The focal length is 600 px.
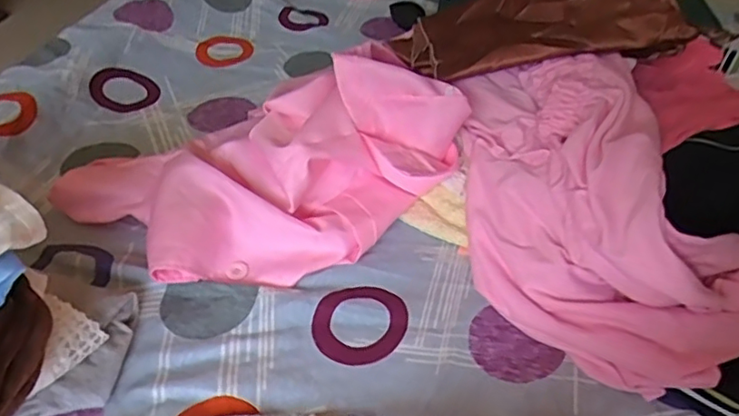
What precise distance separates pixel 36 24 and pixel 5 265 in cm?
166.7

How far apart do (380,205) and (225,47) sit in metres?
0.470

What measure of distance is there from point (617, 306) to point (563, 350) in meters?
0.064

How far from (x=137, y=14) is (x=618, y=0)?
0.694m

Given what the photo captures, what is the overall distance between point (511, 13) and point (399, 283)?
1.166 feet

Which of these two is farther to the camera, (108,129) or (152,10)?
(152,10)

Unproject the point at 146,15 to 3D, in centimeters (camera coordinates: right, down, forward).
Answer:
(-34.7, -29.9, 93.7)

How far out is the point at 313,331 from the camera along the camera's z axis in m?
0.577

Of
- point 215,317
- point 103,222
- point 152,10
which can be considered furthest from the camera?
point 152,10

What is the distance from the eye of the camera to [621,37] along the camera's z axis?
25.80 inches

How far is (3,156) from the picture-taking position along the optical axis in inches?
27.38

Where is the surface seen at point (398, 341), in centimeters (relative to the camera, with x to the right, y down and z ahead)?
(2.7, 12.7, 57.3)

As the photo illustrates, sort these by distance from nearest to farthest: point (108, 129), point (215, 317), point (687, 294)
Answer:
point (687, 294) < point (215, 317) < point (108, 129)

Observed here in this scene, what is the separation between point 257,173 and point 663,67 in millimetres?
536

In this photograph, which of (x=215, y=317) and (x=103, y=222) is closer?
(x=215, y=317)

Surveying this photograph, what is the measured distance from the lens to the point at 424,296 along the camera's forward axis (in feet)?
2.005

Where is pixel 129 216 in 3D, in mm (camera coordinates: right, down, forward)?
(-263, 9, 658)

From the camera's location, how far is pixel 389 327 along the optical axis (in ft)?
1.919

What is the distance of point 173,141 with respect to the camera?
784 mm

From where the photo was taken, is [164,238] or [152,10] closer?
[164,238]

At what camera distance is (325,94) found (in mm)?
668

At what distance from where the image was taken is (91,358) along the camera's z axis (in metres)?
0.526

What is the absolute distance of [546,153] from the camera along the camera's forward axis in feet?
2.010
